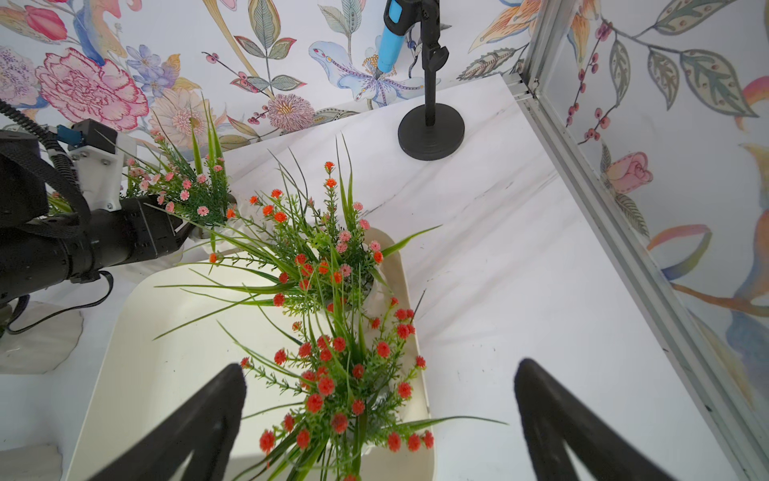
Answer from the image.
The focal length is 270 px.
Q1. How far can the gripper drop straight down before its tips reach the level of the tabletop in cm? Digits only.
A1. 24.7

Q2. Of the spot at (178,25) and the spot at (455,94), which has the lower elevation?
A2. spot at (455,94)

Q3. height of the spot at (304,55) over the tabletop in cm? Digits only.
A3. 11.6

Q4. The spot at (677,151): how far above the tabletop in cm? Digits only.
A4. 6.4

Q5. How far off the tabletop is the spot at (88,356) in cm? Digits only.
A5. 0.0

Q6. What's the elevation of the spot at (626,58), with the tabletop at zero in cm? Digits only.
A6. 8.9

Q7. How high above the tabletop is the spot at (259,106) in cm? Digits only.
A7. 5.8

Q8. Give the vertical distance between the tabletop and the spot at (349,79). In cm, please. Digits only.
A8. 5.9

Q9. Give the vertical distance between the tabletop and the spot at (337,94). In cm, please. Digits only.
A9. 3.9

